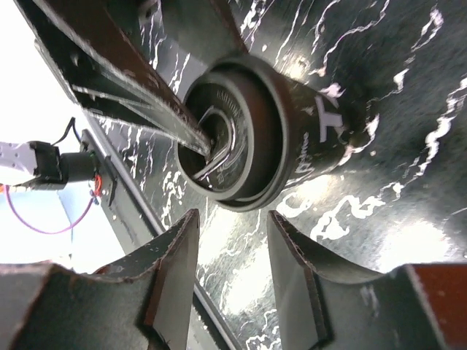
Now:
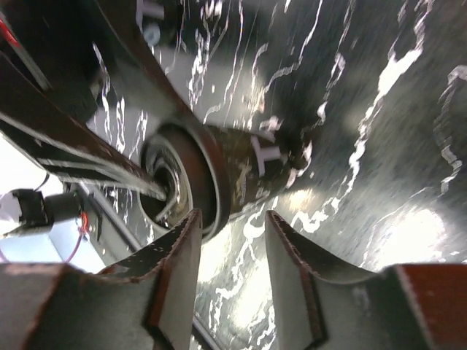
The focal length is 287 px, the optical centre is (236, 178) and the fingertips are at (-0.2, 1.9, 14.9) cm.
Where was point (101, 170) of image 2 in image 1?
[140, 111]
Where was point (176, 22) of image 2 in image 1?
out of view
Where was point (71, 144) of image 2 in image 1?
[118, 65]
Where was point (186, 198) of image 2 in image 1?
[241, 153]
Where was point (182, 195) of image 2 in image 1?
[235, 149]
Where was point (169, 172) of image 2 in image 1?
[223, 120]
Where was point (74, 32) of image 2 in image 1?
out of view
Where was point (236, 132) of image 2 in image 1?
[302, 86]
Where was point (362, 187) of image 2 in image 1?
[437, 173]
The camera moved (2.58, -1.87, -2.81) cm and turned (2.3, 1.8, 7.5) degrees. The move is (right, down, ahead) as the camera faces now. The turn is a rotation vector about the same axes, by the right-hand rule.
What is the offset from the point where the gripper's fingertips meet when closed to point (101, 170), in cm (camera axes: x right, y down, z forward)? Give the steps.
Match in image 1: (140, 111)
Lens distortion: small
With the camera's turn undone = (140, 111) rotated by (-2.3, -1.8, -7.5) degrees = (123, 136)
Parallax in y = 136 − 170 = -34 px
Pixels from centre = 136 − 178 = -42 px
Depth = (focal length × move down − pixels from centre × move ahead) / parallax = (287 × (-1.87) − (-42) × (-2.81)) / (-34) = (-536.69 − 118.02) / (-34) = -654.71 / (-34) = 19.3 cm
Right of the camera = (x − centre x) × depth / focal length = (101 − 236) × 19.3 / 287 = -9.1 cm
Down from the camera = (y − centre y) × depth / focal length = (170 − 178) × 19.3 / 287 = -0.5 cm
Offset = (right, down, depth) − fingertips = (-9.1, -0.5, 19.3) − (-0.2, 1.9, 14.9) = (-8.9, -2.4, 4.4) cm
Between the fingers? no
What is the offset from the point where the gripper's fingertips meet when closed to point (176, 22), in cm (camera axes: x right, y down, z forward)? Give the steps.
Match in image 1: out of view, so can't triangulate
Estimated depth ≈ 30.5 cm
Right of the camera ≈ -6.5 cm
Down from the camera ≈ -16.7 cm
Offset = (right, down, depth) − fingertips = (-6.5, -16.7, 30.5) − (-0.2, 1.9, 14.9) = (-6.3, -18.6, 15.6) cm
Between the fingers? no
